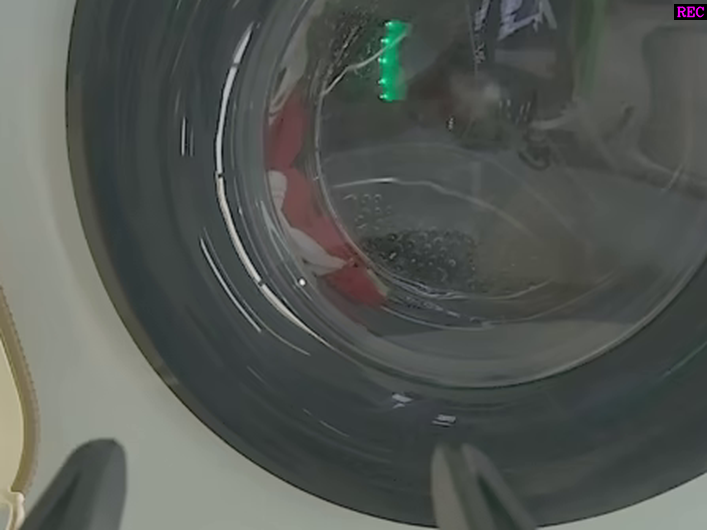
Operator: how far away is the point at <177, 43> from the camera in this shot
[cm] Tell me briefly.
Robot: I'd say 40.9 cm.
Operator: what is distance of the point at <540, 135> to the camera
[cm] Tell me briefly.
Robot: 46.8 cm from the camera.
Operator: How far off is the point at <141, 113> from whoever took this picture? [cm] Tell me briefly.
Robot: Roughly 41.1 cm.
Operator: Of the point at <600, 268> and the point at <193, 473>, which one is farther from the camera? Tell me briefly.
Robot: The point at <193, 473> is further.
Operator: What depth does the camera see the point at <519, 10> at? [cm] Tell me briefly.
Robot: I'd estimate 45.1 cm.
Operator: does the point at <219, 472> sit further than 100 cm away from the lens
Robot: No.
